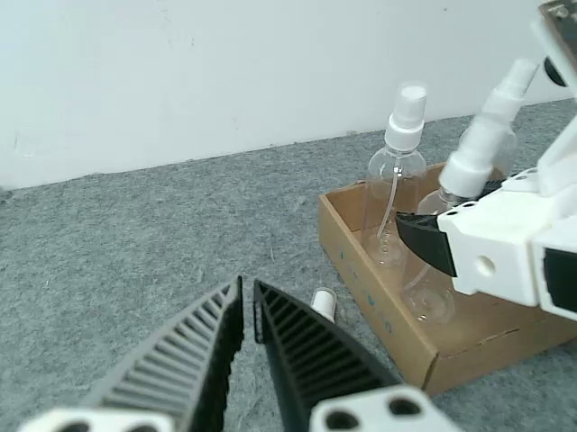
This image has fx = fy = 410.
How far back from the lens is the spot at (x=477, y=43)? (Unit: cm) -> Somewhere near 46.9 cm.
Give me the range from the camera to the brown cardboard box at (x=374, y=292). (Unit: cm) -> Its depth is about 25.7 cm.
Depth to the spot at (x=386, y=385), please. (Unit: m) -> Roughly 0.081 m.
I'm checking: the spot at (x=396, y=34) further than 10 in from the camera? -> yes
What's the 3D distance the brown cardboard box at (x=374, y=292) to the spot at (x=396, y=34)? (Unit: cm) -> Approximately 30.7 cm.
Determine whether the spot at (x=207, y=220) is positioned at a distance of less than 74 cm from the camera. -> yes
